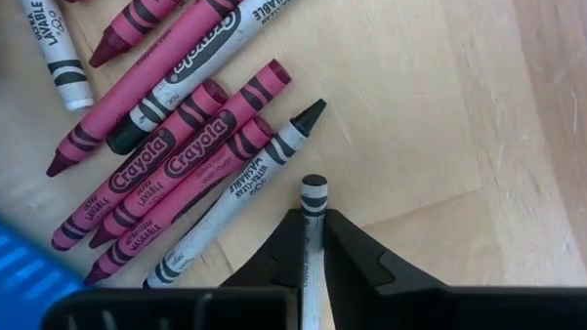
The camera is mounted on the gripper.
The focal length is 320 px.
From this vantage point, how far off is the spot at pixel (480, 44)? (Unit: cm) Leave out the unit.
9.2
Distance, the spot at pixel (372, 309) to the spot at pixel (480, 44)? (Unit: cm) Leave out the unit.
8.0
Which is the closer of the two, the spot at pixel (155, 67) or the spot at pixel (53, 263)?
spot at pixel (155, 67)
how much behind the spot at pixel (372, 309) is the spot at pixel (35, 111)
(Unit: cm) Leave out the unit.
4.0
i need the depth for the spot at pixel (110, 203)
(Unit: cm) Leave out the unit.
10.3
camera to the spot at pixel (404, 132) distance pls
(Unit: cm) Leave out the unit.
10.0
Estimate the real-world distance between the spot at pixel (35, 111) and the spot at pixel (155, 67). (Unit: cm) Leave out the unit.
4.7
The spot at pixel (404, 132) to the spot at pixel (53, 263), how far? (Unit: cm) Leave out the unit.
13.3
